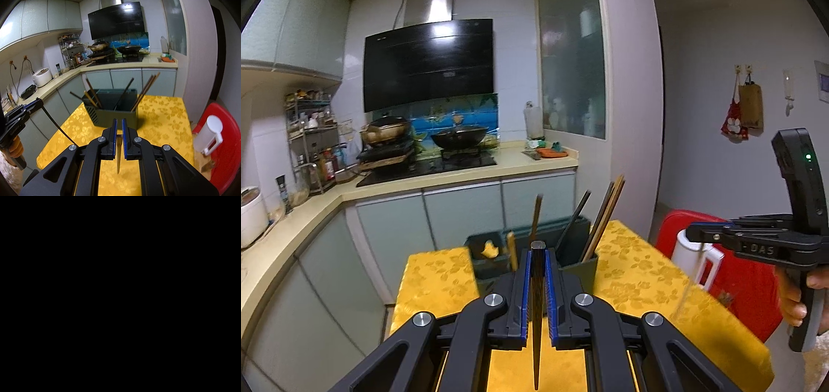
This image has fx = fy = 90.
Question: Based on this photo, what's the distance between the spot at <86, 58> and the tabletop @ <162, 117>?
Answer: about 59.8 in

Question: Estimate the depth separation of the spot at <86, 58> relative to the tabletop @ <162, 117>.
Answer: about 40.8 in

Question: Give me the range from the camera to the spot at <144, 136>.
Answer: about 13.4 in

